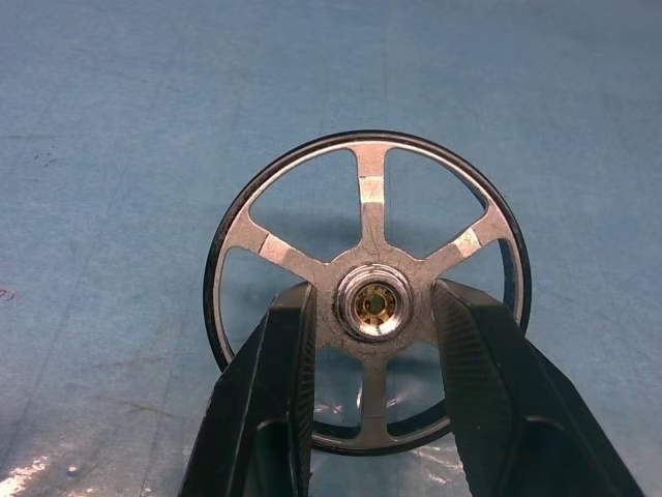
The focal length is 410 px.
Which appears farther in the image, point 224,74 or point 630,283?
point 224,74

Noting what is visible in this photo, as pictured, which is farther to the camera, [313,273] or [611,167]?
[611,167]

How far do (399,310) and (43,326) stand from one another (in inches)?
4.38

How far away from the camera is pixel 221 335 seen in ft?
0.323

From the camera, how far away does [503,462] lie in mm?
63

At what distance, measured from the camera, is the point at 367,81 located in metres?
0.207

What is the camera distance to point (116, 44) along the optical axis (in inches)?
7.71

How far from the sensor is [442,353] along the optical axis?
0.292 ft

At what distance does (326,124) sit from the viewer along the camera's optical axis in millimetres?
188

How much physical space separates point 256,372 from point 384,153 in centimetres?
5.8

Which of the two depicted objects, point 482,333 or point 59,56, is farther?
point 59,56

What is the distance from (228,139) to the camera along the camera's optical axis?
6.90 inches

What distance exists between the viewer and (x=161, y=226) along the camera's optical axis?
15.0 centimetres

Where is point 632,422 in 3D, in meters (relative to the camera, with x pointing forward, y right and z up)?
(0.138, 0.104, -0.059)

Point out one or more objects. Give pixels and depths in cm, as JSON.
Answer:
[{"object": "spoked rotor", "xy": [369, 294], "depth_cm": 9.6}]

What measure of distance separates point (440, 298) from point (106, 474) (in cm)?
10.2

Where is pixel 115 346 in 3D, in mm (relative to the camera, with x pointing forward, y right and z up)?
(127, -66, -30)

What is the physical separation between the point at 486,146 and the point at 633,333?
10.0cm
